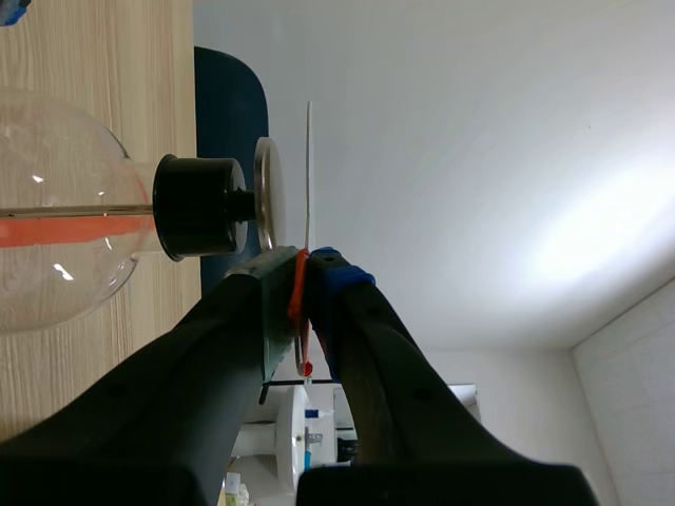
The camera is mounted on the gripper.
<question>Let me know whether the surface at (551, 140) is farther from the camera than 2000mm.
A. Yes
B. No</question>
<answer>B</answer>
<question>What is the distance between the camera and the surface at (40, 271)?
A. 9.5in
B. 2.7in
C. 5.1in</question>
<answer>C</answer>
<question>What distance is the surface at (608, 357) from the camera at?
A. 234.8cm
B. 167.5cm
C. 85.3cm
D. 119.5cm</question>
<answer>A</answer>
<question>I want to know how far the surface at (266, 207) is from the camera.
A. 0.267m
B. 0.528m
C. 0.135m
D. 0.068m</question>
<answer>C</answer>
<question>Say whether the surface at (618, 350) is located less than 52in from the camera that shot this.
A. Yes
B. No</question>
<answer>B</answer>
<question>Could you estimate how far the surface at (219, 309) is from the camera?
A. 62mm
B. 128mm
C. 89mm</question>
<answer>C</answer>
